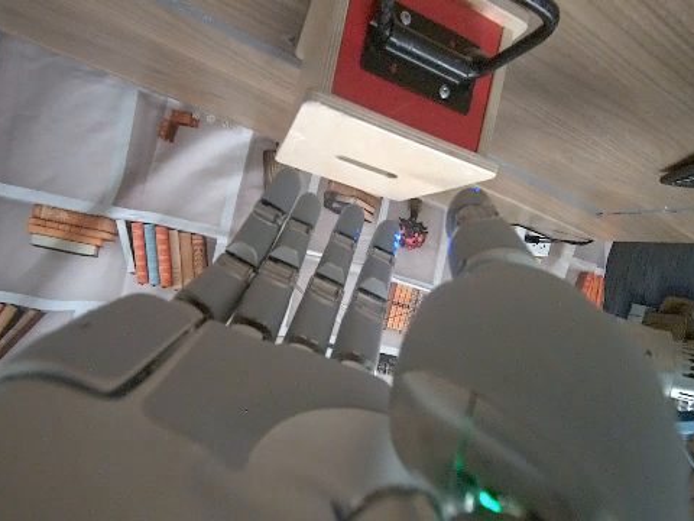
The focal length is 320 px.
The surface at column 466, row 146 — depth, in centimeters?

That's 24 centimeters.

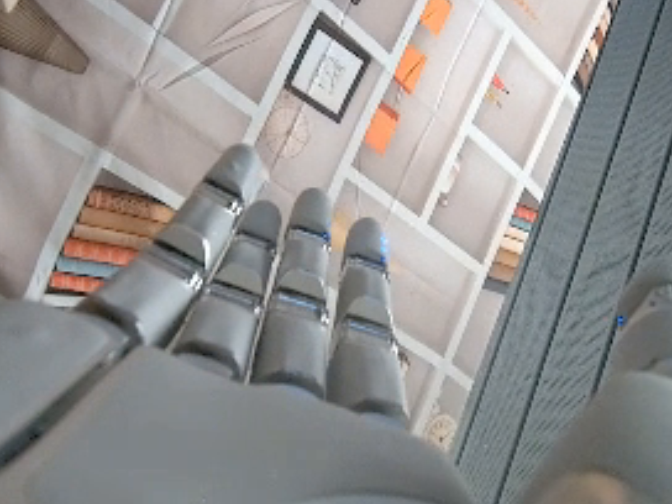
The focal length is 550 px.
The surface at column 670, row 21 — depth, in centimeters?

That's 189 centimeters.

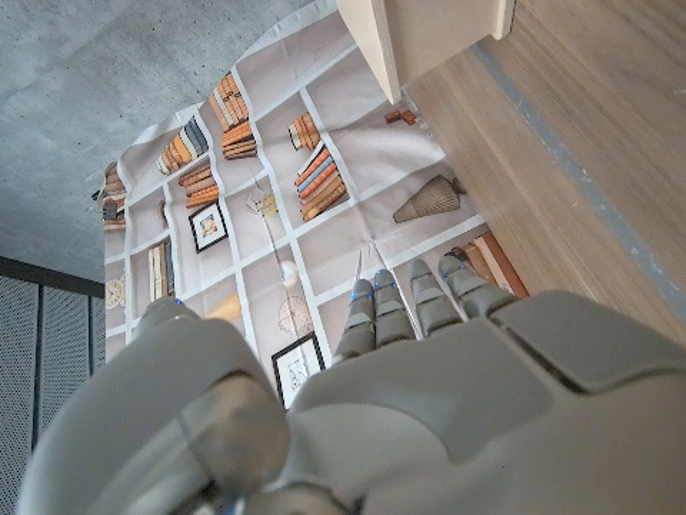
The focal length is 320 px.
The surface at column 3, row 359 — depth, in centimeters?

That's 115 centimeters.

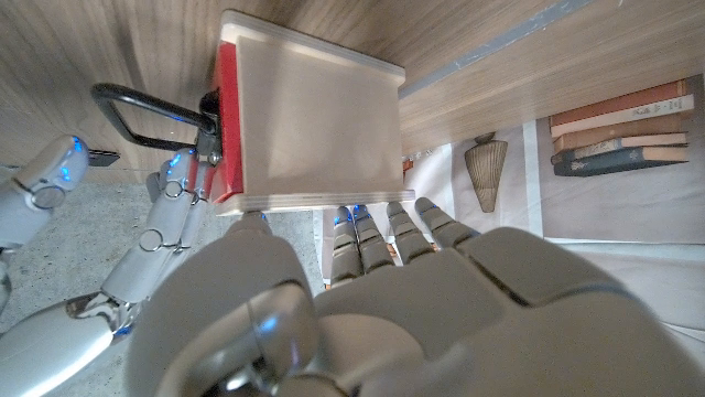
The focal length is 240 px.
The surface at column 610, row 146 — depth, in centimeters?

That's 34 centimeters.

